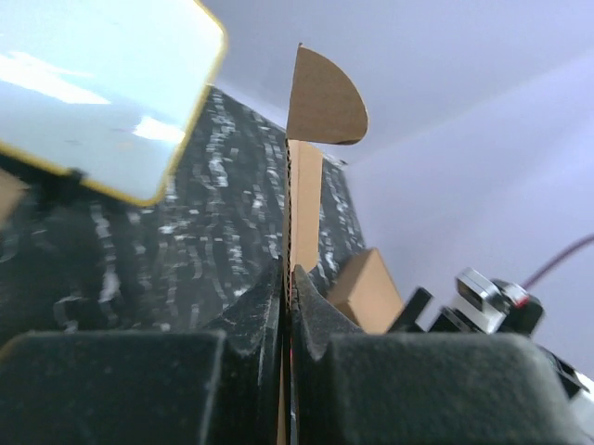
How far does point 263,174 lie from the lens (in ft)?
2.108

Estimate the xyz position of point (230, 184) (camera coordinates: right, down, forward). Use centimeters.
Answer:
(-8.9, -6.2, 54.7)

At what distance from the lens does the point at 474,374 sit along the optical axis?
31 millimetres

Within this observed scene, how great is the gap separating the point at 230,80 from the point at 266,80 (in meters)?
0.072

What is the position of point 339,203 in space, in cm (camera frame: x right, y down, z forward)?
(12.2, -5.4, 91.2)

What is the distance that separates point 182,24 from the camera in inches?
13.95

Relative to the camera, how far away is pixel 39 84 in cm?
27.7

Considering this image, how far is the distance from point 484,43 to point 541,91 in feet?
0.763

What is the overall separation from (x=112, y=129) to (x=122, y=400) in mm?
345

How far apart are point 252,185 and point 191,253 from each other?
0.206 meters

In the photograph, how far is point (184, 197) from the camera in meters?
0.453

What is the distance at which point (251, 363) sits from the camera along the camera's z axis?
44 mm

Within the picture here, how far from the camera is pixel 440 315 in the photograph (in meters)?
0.484

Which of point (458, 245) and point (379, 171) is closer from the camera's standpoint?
point (458, 245)

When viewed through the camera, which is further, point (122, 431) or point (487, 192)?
point (487, 192)

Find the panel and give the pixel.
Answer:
[304, 195]

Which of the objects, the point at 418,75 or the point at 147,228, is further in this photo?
the point at 418,75

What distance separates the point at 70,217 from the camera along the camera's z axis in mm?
320
